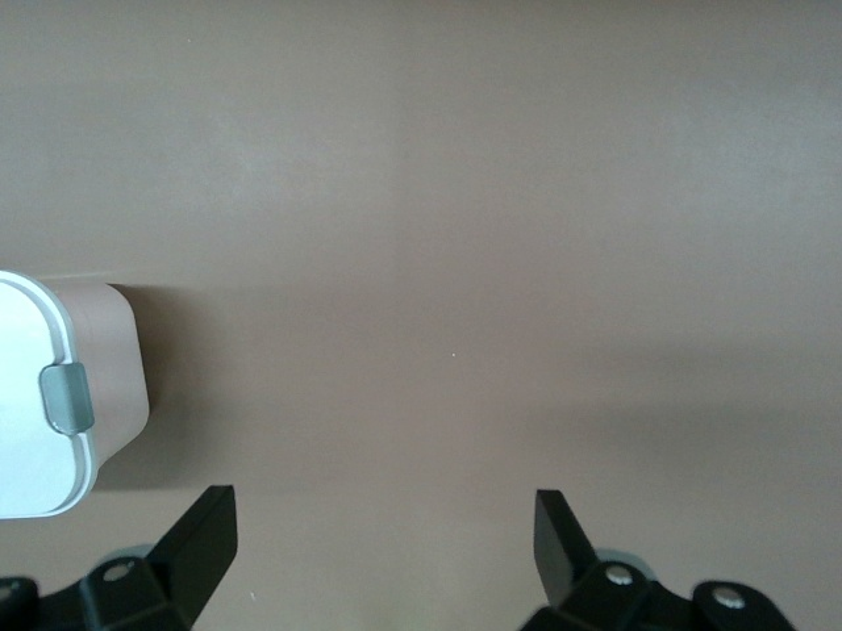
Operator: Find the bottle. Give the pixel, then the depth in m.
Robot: can't see any bottle
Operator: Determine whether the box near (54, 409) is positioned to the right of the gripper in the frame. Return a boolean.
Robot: false
